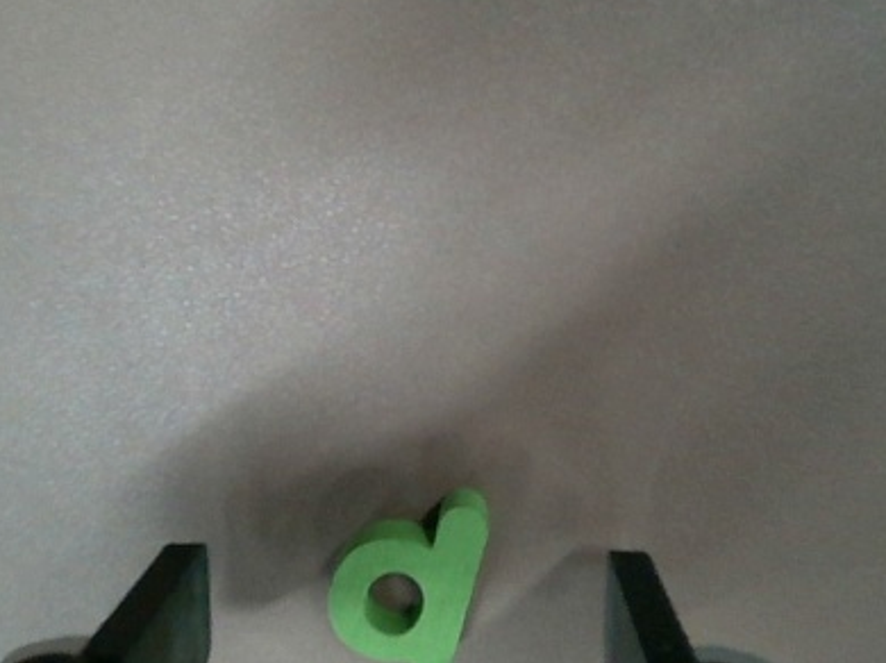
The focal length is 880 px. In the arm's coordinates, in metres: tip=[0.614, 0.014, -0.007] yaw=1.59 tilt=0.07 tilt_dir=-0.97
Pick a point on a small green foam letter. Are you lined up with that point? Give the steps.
Small green foam letter: pixel (437, 550)
Where the gripper would land: (406, 608)
Error right in the image ≈ 0.007 m
Error up in the image ≈ 0.017 m
Image right, in the arm's axes = (cos(yaw), sin(yaw)) = (cos(1.59), sin(1.59)) = (-0.019, 1.000)
Image up, in the arm's axes = (-sin(yaw), cos(yaw)) = (-1.000, -0.019)
Move = error right × image right + error up × image up = 0.007 × (-0.019, 1.000) + 0.017 × (-1.000, -0.019) = (-0.017, 0.007) m
Target = tip + move = (0.614, 0.014) + (-0.017, 0.007) = (0.597, 0.021) m
Distance to move = √((-0.017)² + 0.007²) = 0.018 m
Lined up (within 0.02 m)? 0.018 < 0.02, so yes
